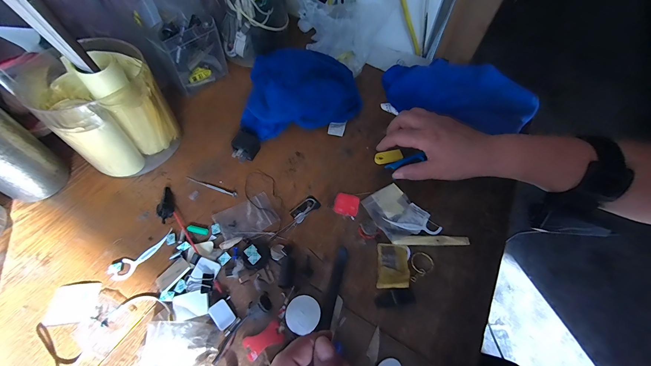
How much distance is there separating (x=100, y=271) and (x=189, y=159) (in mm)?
168

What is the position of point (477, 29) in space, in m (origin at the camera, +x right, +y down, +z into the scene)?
(0.782, -0.793, 1.433)

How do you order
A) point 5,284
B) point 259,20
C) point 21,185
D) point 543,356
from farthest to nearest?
point 543,356, point 259,20, point 21,185, point 5,284

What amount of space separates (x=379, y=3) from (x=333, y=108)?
0.748 ft

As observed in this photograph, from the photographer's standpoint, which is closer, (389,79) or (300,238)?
(300,238)

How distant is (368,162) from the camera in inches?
16.09

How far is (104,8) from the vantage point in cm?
46.4

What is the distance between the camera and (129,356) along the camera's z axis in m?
0.268

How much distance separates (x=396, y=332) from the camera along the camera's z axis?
0.940 feet

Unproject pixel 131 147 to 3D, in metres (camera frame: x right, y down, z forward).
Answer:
(-0.253, -0.046, 0.364)

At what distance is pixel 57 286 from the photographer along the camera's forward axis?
0.982ft

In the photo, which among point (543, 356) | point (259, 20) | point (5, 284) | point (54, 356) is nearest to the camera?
point (54, 356)

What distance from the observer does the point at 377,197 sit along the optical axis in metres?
0.370

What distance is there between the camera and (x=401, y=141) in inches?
13.16

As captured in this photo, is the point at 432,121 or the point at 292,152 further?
the point at 292,152

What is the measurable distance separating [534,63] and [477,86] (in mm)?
1429

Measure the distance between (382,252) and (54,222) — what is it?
400mm

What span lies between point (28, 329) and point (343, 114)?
17.50 inches

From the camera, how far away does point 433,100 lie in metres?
0.411

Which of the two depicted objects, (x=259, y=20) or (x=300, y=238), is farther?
(x=259, y=20)

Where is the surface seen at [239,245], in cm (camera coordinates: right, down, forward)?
(-10.2, 7.4, 32.8)

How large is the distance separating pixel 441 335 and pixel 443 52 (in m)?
1.639

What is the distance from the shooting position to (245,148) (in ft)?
1.253
